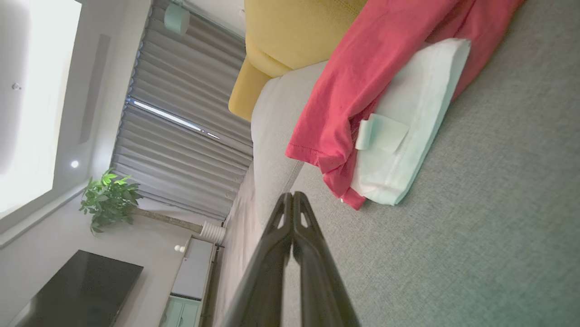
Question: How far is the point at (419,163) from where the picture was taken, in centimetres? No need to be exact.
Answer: 17 cm.

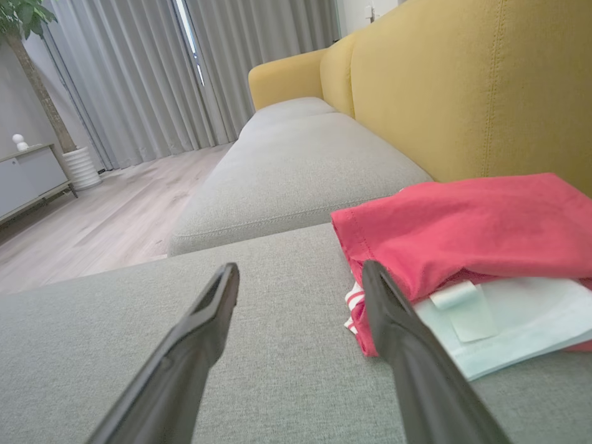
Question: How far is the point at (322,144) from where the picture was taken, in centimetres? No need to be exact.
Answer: 85 cm.

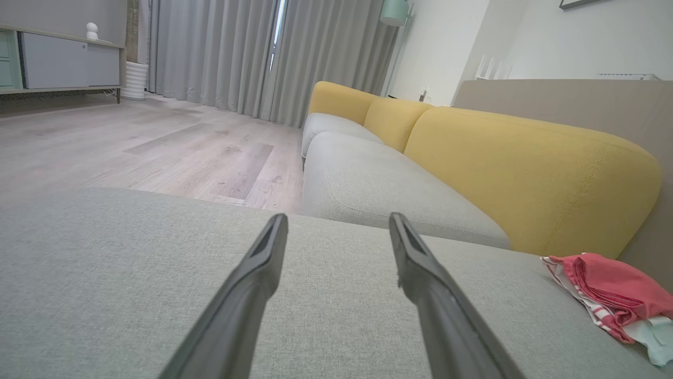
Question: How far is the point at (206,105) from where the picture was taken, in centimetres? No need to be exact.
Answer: 334 cm.

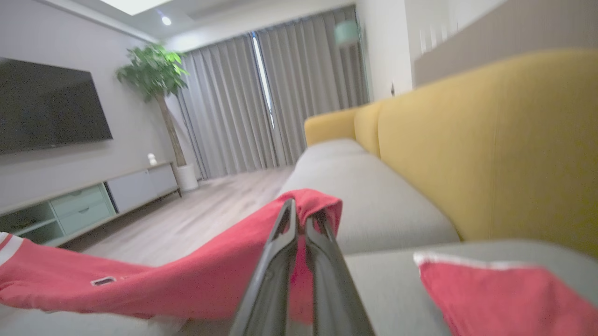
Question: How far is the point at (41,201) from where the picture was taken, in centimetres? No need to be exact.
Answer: 156 cm.

